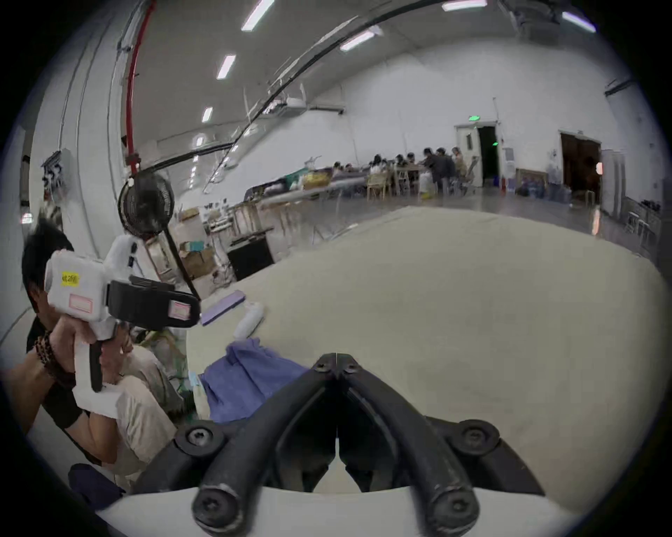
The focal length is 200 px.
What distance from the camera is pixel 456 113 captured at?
13.862ft

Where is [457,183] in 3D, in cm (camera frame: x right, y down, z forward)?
(314.5, -219.3, 421.0)

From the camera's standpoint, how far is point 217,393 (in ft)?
0.816

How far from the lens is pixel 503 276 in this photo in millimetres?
414

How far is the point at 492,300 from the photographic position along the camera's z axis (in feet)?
1.162

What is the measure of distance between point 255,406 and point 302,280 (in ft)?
1.445

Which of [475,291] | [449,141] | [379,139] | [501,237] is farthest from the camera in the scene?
[379,139]

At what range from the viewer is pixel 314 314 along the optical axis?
1.527 ft

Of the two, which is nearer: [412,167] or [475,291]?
[475,291]

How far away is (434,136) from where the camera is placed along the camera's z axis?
519.0 centimetres

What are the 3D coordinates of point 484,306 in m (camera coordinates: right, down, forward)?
(0.325, 0.082, 0.349)

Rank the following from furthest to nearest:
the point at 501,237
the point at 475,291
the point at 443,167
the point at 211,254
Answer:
the point at 443,167 → the point at 211,254 → the point at 501,237 → the point at 475,291

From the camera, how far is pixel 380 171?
15.434 feet

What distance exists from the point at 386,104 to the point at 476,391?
8.499 m

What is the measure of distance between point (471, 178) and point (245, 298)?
5864 millimetres

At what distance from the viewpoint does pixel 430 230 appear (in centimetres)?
81.3

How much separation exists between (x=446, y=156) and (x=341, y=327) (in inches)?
201.47

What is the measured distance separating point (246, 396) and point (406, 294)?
39.9 centimetres

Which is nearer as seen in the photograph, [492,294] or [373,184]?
[492,294]

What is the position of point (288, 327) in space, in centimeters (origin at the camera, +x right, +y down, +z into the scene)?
(-10.9, 13.6, 44.0)

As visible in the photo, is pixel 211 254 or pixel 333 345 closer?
pixel 333 345

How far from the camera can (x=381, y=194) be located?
17.226 ft

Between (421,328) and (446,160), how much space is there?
4940 mm
